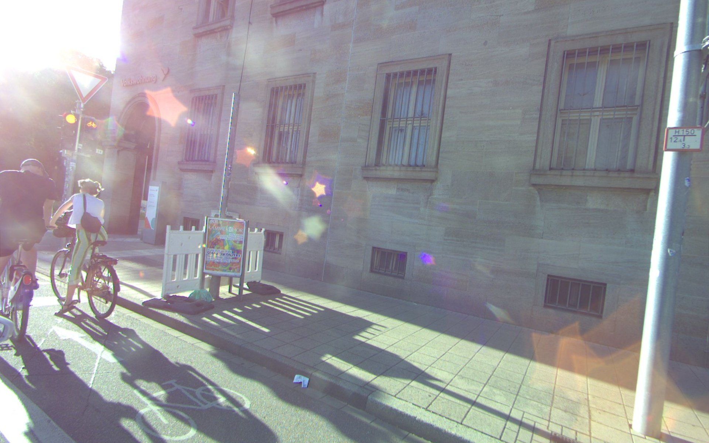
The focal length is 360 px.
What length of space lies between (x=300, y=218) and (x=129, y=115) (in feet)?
30.3

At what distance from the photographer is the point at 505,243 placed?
6.42 m

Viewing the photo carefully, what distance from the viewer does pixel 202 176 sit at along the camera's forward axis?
10.9 meters

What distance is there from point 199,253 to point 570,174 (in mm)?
6025

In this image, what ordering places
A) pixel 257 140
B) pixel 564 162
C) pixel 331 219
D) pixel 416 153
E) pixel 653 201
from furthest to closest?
pixel 257 140 → pixel 331 219 → pixel 416 153 → pixel 564 162 → pixel 653 201

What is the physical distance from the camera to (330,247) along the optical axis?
835cm

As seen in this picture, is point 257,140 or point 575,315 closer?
point 575,315

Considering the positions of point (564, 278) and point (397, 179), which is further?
point (397, 179)

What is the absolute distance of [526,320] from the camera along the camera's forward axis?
20.2ft

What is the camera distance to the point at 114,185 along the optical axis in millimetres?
13630

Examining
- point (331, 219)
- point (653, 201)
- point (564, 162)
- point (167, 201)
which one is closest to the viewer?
point (653, 201)

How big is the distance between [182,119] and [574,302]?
11555 millimetres

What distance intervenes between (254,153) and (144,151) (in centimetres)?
741

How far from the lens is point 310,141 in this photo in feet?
28.9

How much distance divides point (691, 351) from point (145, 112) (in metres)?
16.3

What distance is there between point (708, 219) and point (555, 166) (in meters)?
2.11

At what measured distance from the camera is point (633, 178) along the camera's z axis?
5.44m

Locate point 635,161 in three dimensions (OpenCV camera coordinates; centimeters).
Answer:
(422, -102, 550)

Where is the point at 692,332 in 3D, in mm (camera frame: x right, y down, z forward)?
(4520, 1305, 4889)

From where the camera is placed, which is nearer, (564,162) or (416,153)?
(564,162)

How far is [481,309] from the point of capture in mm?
6530

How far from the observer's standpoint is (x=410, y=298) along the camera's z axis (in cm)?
725

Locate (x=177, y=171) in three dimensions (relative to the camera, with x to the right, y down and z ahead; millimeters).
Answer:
(-5690, -1828, 11569)
